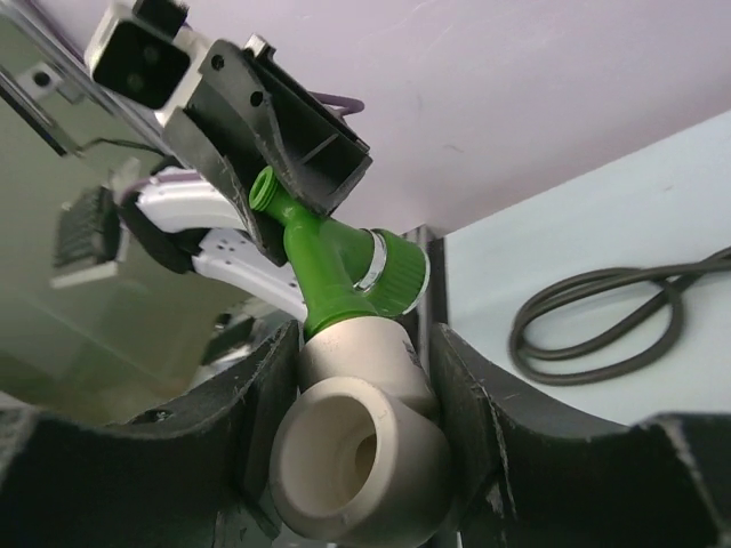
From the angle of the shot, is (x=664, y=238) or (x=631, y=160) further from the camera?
(x=631, y=160)

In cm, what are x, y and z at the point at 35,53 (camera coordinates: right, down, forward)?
(-49.6, -33.2, 65.6)

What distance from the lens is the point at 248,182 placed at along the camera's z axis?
8.69 inches

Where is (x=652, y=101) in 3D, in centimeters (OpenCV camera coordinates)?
(41.3, -25.8, 64.7)

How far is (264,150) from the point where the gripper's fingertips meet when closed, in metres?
0.106

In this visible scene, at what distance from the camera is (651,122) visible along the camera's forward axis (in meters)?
0.668

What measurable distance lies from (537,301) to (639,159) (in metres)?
0.276

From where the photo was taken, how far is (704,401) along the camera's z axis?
1.317 ft

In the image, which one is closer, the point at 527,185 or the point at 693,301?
the point at 693,301

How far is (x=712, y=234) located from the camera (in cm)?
49.8

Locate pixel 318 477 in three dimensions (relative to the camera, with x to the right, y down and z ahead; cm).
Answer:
(-1.2, 4.6, 10.2)

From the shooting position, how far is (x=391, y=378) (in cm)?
11.6

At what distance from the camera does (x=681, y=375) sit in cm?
42.6

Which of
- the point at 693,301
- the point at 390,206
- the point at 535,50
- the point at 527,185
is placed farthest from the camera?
the point at 390,206

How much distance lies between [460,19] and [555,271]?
0.364 m

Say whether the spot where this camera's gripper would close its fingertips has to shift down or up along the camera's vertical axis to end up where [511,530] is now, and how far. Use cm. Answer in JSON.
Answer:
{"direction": "down", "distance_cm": 2.3}

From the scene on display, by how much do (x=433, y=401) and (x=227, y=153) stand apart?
0.593ft

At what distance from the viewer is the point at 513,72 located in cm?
64.2

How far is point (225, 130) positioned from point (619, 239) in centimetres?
51.7

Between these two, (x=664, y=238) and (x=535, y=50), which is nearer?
(x=664, y=238)

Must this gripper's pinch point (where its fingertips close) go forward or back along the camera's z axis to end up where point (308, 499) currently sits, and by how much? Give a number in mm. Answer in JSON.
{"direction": "back", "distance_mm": 53}

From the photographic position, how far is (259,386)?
9.1 cm

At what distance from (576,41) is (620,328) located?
397mm

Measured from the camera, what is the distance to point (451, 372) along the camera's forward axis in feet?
0.350

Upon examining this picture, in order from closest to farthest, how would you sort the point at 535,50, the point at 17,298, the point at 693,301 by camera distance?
the point at 693,301 → the point at 535,50 → the point at 17,298

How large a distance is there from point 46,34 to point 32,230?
70.2cm

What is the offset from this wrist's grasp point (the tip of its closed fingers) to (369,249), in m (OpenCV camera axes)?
(0.001, -0.029, 0.048)
